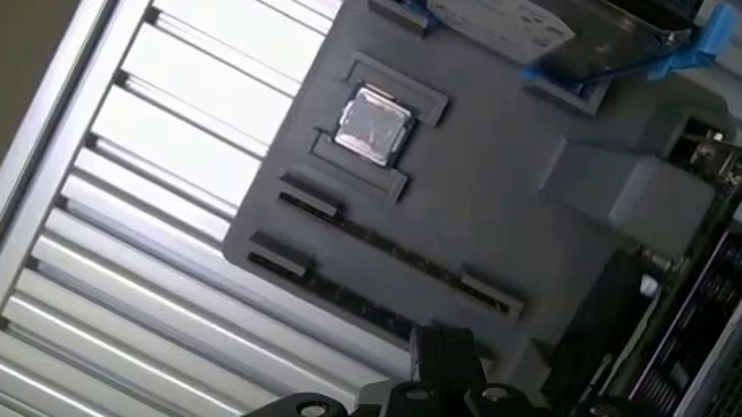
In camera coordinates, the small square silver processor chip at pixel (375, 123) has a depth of 33.8 centimetres.
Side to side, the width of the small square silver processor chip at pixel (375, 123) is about 3.6 centimetres.
